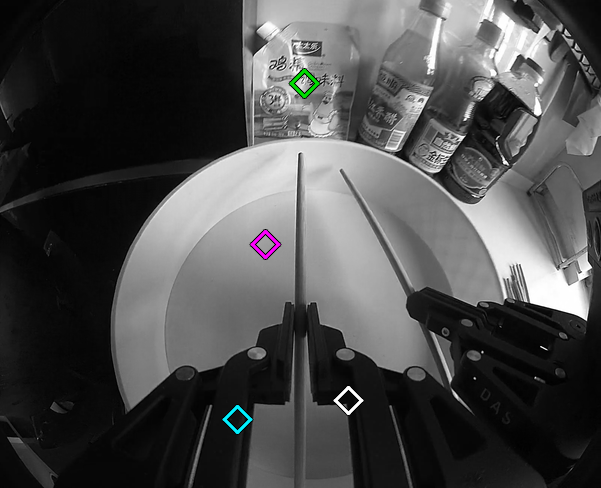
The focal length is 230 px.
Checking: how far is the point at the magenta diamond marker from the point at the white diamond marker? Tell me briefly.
0.148 m
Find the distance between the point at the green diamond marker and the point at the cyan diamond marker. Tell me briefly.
Approximately 0.301 m.
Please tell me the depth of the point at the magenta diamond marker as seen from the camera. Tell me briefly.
0.195 m.
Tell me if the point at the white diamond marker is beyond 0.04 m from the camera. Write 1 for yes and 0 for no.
1
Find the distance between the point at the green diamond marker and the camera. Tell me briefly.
Around 0.221 m.
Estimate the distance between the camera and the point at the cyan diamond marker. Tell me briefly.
Roughly 0.048 m.
